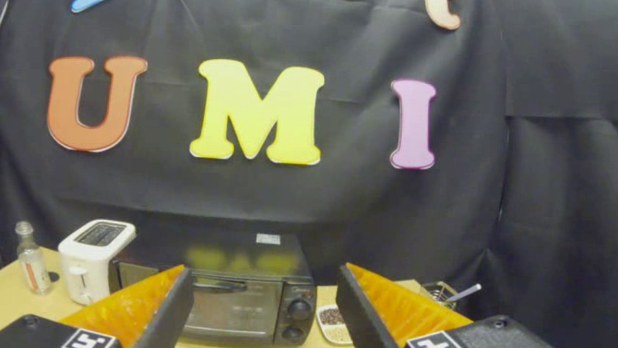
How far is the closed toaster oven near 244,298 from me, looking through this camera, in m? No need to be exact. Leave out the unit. 0.42
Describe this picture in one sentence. A gripper with two orange fingers faces a table with kitchen appliances on it, in front of a black cloth with colorful letters attached.
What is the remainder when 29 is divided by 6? The remainder is 5.
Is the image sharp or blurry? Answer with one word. Blurry
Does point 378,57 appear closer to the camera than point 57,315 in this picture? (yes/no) No.
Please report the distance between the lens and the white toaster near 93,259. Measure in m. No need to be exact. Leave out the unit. 0.41
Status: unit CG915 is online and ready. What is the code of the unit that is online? CG915
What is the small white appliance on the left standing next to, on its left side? A clear bottle
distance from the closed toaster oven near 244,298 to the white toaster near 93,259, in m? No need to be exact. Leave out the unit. 0.29
